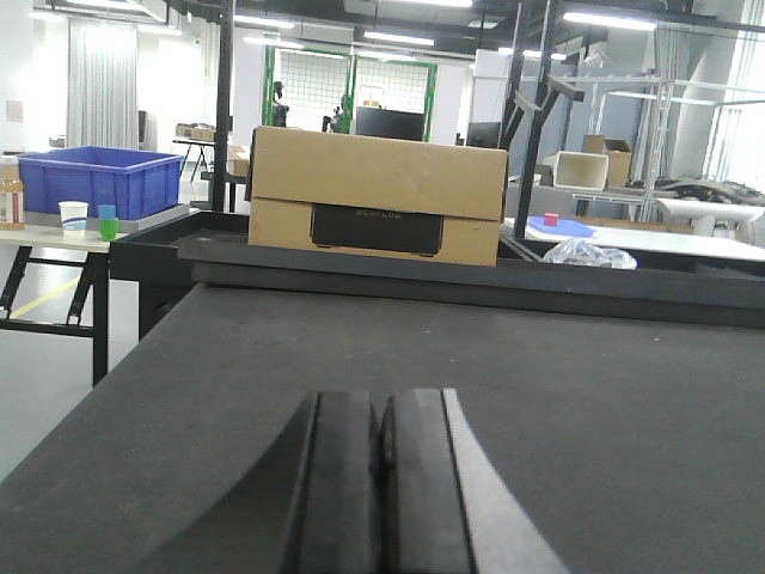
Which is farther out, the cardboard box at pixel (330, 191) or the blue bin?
the blue bin

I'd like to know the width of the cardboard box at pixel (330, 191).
0.21 metres

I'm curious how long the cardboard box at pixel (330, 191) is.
0.45 metres

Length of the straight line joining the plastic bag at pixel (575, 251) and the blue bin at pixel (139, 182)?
1.35 metres

